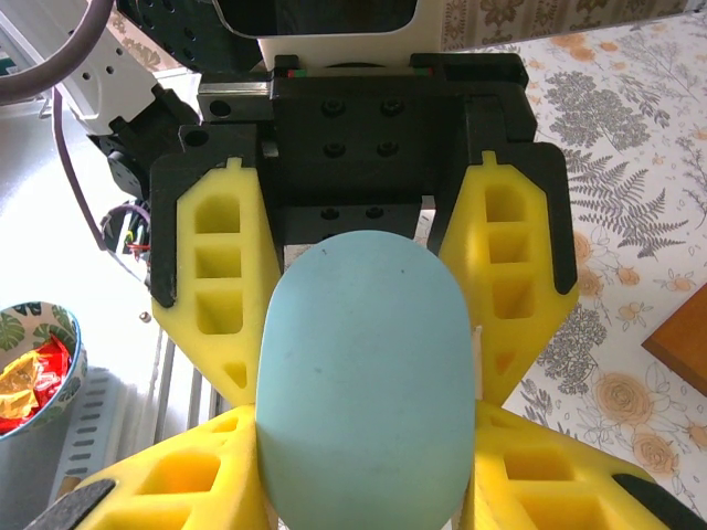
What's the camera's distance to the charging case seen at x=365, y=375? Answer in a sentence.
It's 76 mm away.

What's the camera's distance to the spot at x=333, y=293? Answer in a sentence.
It's 83 mm away.

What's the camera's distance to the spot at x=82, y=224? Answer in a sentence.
It's 513 mm away.

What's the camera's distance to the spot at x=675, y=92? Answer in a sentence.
It's 519 mm away.

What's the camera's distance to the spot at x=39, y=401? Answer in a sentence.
It's 347 mm away.

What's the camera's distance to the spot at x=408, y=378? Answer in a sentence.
It's 76 mm away.

